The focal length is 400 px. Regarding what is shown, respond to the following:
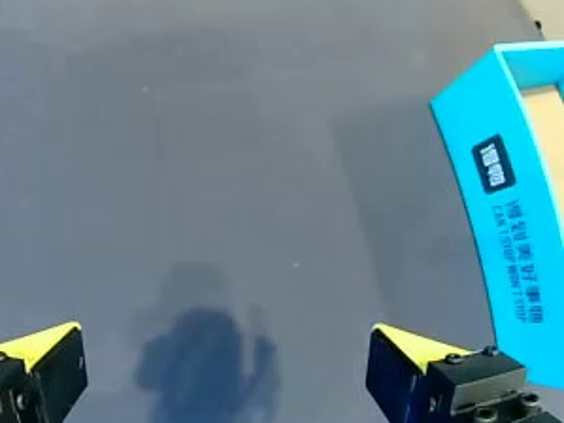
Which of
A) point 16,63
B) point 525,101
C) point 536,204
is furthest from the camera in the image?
point 525,101

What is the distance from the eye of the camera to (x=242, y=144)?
412mm

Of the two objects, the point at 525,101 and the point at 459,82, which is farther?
the point at 525,101

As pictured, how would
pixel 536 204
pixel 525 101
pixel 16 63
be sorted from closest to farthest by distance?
1. pixel 536 204
2. pixel 16 63
3. pixel 525 101

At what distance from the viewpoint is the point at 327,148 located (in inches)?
16.96

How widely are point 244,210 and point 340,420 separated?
9.83 inches

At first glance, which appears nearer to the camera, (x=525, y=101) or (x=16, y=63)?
(x=16, y=63)

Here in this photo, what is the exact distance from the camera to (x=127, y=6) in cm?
41.3

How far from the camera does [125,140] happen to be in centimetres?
38.7

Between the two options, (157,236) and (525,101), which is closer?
(157,236)

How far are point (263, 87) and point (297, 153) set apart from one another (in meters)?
0.08

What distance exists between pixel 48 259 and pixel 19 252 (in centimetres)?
3.5

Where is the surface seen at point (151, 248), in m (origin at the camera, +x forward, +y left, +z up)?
(0.376, 0.127, -0.037)

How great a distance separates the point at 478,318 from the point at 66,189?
0.49 m

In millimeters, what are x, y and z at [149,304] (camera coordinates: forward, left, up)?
(366, 127, -93)

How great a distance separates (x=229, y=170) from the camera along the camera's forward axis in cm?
40.4

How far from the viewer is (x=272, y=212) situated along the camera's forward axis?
1.334ft

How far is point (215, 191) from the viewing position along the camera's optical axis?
398 mm

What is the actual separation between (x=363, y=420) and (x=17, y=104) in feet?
1.72

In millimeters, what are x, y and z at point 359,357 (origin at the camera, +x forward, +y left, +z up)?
(400, -85, -155)

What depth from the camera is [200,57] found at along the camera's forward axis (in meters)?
0.42

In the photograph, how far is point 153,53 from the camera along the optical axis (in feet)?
1.34

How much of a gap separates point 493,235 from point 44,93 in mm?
539
